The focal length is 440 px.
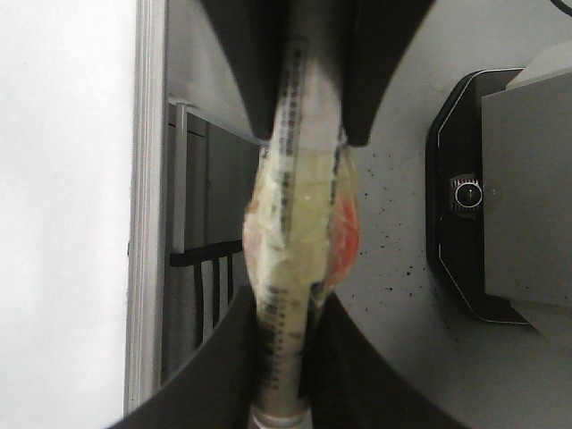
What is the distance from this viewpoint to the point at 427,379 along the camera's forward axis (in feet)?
3.270

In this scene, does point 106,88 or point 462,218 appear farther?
point 462,218

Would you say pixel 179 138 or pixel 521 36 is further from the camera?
pixel 521 36

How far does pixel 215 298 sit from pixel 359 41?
1.340 feet

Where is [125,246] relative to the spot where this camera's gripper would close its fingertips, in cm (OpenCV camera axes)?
(-9.8, -0.3, 15.4)

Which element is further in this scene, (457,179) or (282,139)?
(457,179)

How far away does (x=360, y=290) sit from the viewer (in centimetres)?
103.6

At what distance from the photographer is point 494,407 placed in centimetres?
96.3

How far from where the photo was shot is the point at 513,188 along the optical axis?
70.5cm

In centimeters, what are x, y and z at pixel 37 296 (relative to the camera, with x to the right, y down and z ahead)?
(-13.4, 5.3, 23.8)

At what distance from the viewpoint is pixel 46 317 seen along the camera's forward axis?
241mm

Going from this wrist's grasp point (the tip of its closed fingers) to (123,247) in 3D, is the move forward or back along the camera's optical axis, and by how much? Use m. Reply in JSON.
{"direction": "forward", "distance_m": 0.153}

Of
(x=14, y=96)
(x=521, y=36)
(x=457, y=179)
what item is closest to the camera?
(x=14, y=96)

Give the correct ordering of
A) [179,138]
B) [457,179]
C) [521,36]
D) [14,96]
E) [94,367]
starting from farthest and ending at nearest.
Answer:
[521,36], [457,179], [179,138], [94,367], [14,96]

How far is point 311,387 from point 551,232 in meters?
0.620

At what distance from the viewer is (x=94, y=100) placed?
259 millimetres

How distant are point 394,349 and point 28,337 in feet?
2.991

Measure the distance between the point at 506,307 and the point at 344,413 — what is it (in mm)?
880

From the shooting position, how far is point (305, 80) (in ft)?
0.280

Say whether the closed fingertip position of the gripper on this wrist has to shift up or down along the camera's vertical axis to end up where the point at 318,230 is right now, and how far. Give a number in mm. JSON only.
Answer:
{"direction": "up", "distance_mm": 26}

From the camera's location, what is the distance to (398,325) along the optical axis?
1015mm

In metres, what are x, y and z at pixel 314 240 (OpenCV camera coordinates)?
(0.006, 0.009, 0.092)

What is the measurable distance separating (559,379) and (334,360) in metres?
1.084

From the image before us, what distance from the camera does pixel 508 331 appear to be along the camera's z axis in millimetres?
959

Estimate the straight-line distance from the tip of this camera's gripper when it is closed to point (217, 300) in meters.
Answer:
0.355

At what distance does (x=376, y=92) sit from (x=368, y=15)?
0.017m

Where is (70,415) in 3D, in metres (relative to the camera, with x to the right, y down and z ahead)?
(-0.121, 0.122, 0.249)
